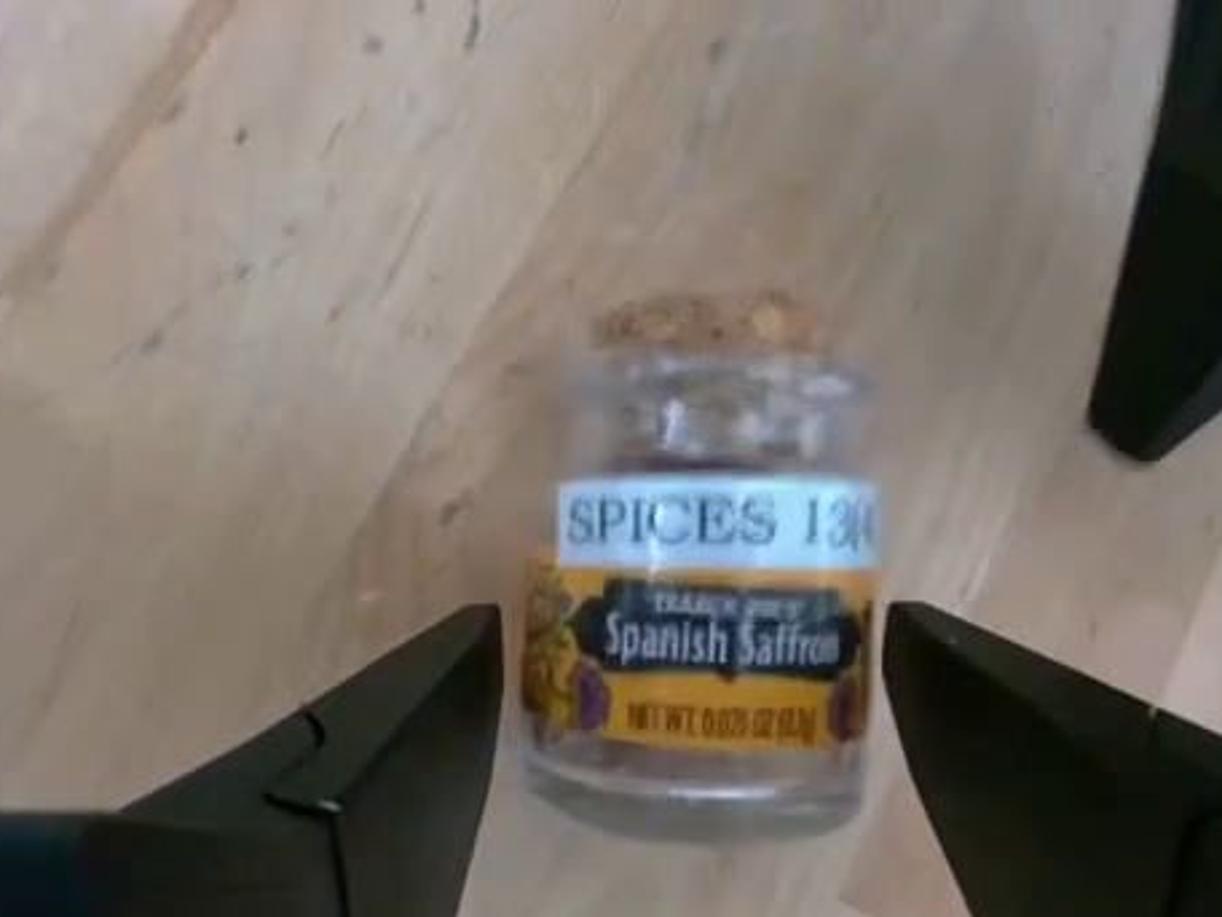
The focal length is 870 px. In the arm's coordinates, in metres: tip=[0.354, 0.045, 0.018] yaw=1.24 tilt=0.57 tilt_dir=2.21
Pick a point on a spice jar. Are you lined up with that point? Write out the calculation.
Spice jar: pixel (695, 668)
Spot straight below the gripper: (691, 633)
Error right in the image ≈ -0.009 m
Error up in the image ≈ -0.002 m
Image right, in the arm's axes = (cos(yaw), sin(yaw)) = (cos(1.24), sin(1.24)) = (0.325, 0.946)
Image up, in the arm's axes = (-sin(yaw), cos(yaw)) = (-0.946, 0.325)
Move = error right × image right + error up × image up = -0.009 × (0.325, 0.946) + (-0.002) × (-0.946, 0.325) = (-0.001, -0.009) m
Target = tip + move = (0.354, 0.045) + (-0.001, -0.009) = (0.353, 0.036) m
Distance to move = √((-0.001)² + (-0.009)²) = 0.009 m
Lined up (within 0.02 m)? 0.009 < 0.02, so yes
